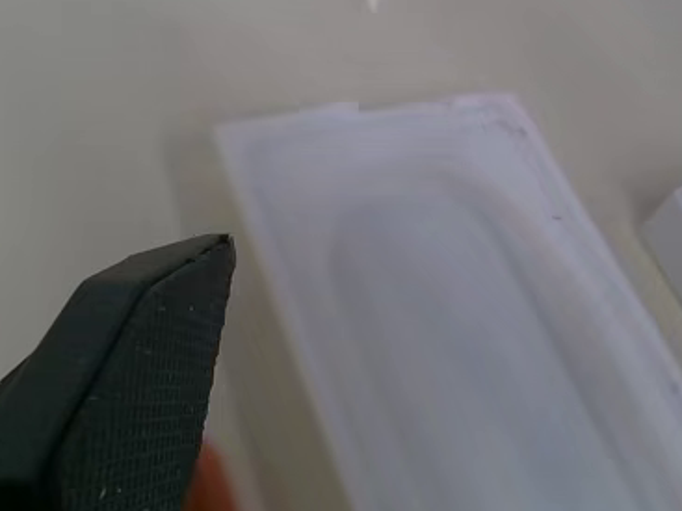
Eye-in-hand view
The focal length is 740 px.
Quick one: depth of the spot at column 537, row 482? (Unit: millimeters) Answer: 175 millimeters
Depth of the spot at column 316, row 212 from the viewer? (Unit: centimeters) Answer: 20.1 centimeters
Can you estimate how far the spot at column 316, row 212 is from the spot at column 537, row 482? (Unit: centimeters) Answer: 8.9 centimeters
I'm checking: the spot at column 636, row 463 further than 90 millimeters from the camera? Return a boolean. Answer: True
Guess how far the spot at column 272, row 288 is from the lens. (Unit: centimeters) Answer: 18.5 centimeters
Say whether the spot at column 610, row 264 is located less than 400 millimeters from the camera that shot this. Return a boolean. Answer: True
